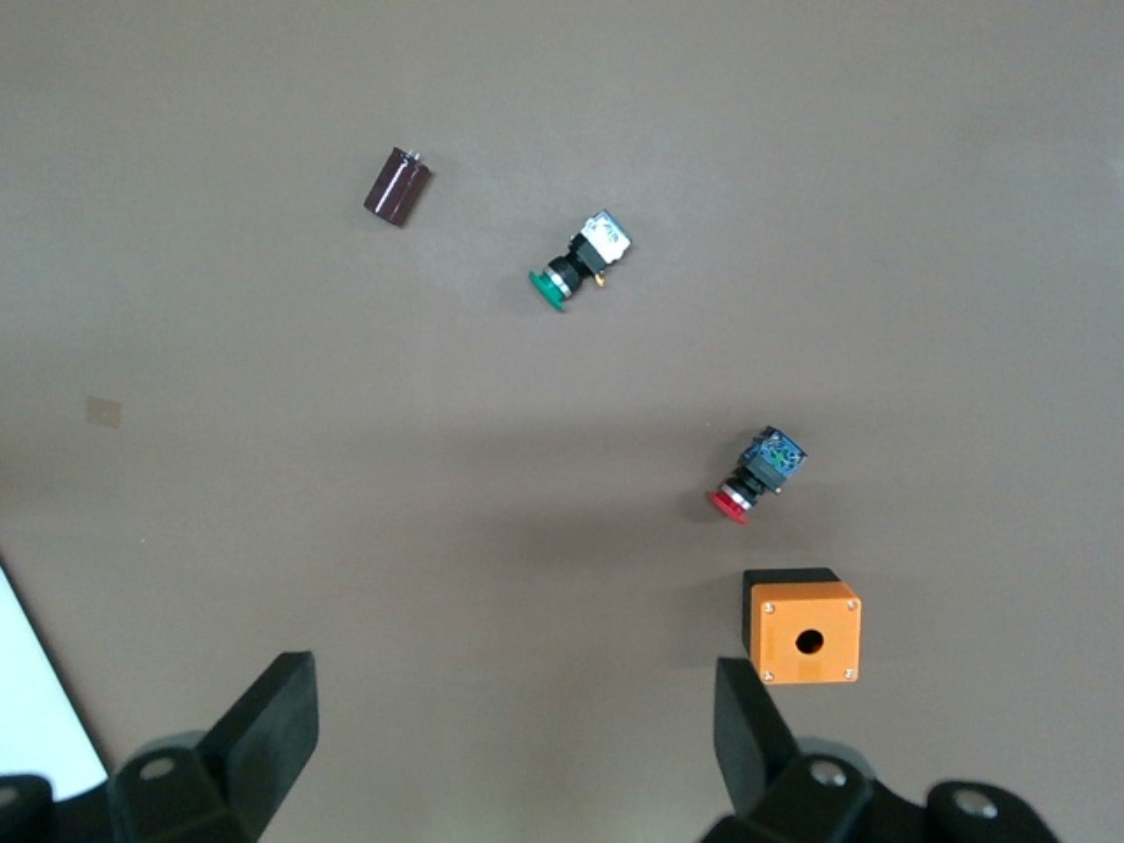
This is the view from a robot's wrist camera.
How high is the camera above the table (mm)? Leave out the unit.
556
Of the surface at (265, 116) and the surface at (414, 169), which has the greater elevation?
surface at (414, 169)
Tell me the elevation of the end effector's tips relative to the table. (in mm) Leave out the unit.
406
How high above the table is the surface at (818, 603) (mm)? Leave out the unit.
62
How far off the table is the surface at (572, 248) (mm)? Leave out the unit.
20
